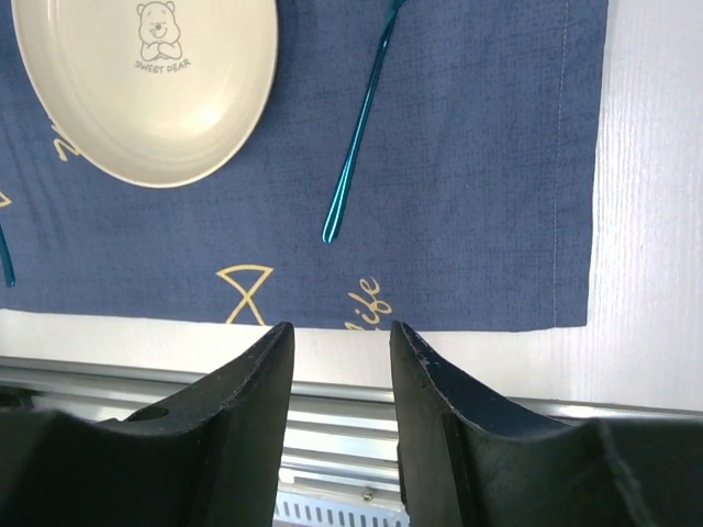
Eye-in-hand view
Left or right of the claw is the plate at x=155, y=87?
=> left
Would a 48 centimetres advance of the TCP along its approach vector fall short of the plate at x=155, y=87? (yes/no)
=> no
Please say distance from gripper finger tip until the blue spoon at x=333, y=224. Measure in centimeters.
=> 16.5 centimetres
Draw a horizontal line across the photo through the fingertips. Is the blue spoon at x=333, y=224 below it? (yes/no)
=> no
